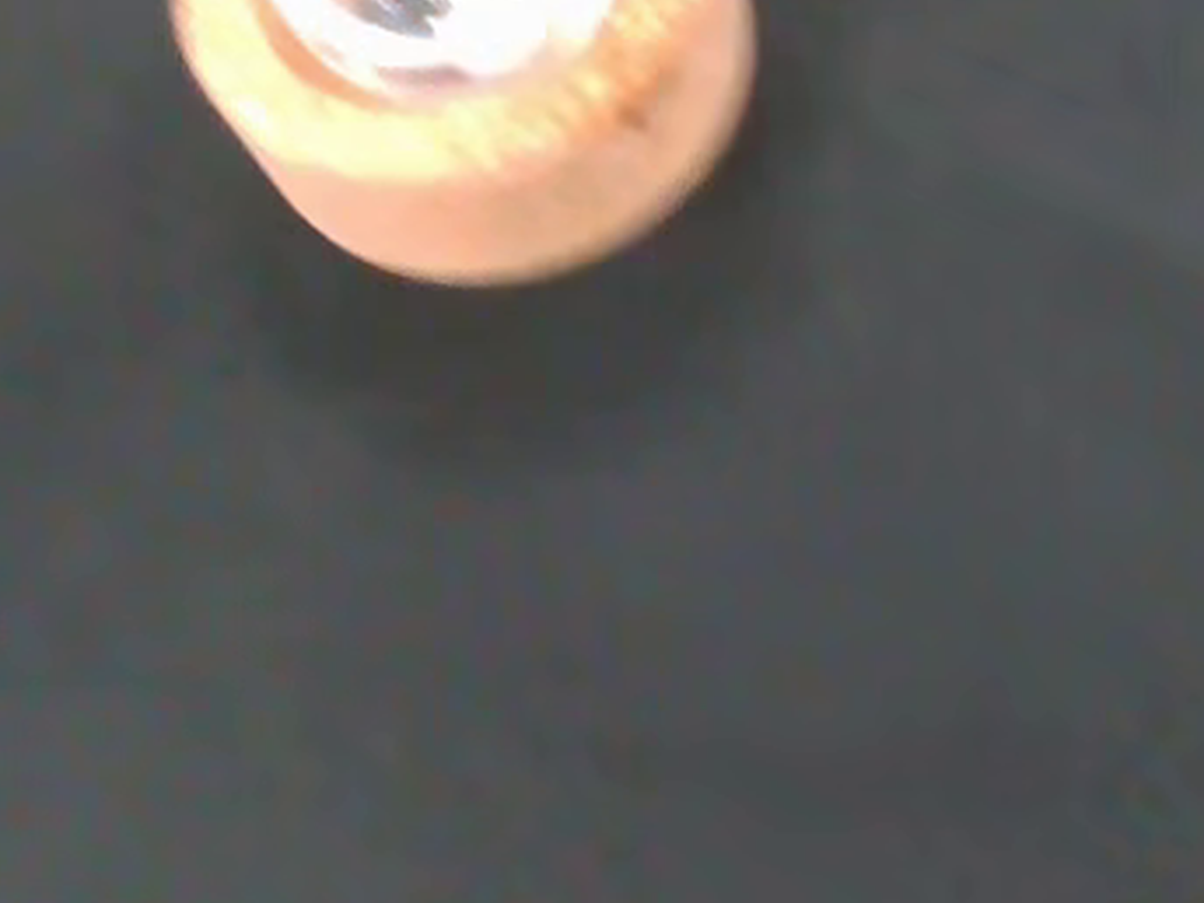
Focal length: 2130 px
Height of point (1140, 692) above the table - 0 centimeters
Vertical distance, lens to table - 28 centimeters
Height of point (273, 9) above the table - 3 centimeters
